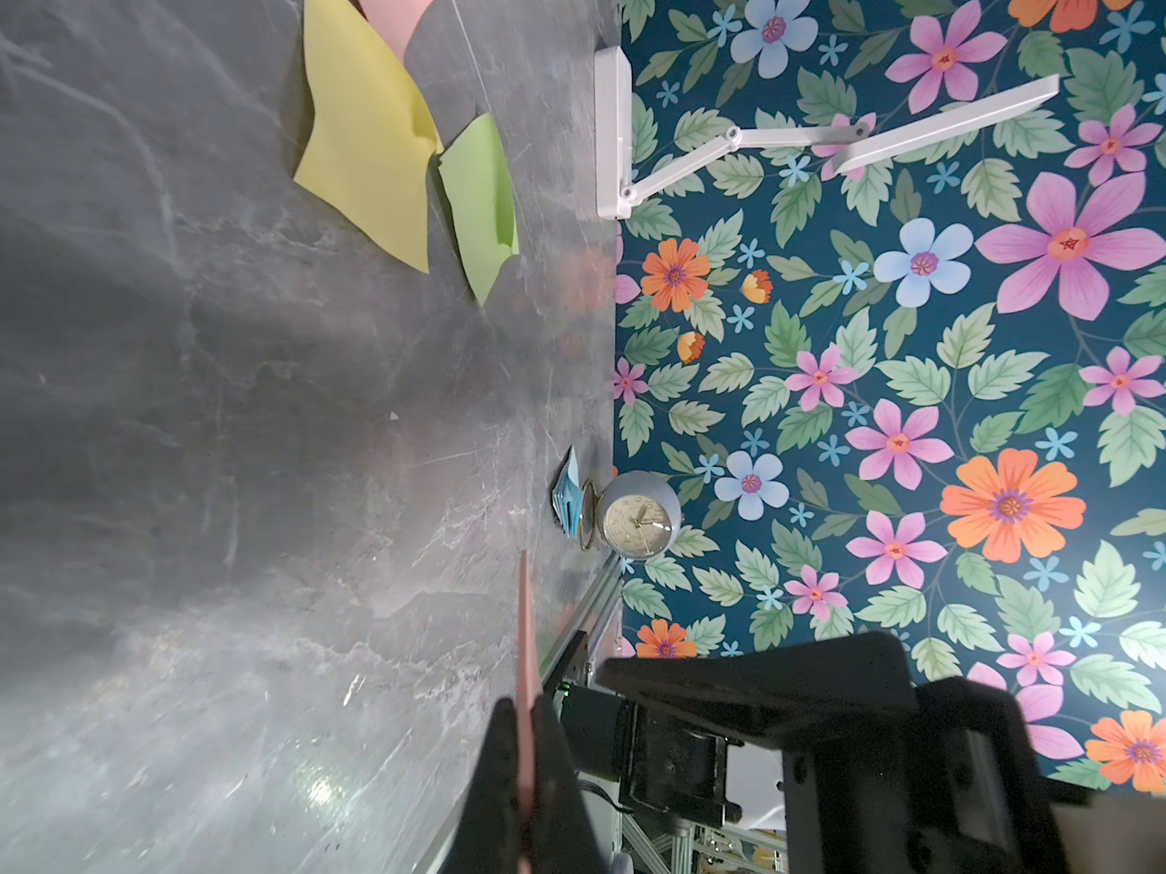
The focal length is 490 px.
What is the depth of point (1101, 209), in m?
0.486
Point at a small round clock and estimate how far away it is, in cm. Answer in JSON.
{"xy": [637, 504], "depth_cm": 51.1}
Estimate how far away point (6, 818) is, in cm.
10.8
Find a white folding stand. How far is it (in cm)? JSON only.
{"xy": [622, 193], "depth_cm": 51.1}
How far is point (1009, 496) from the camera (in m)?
0.552
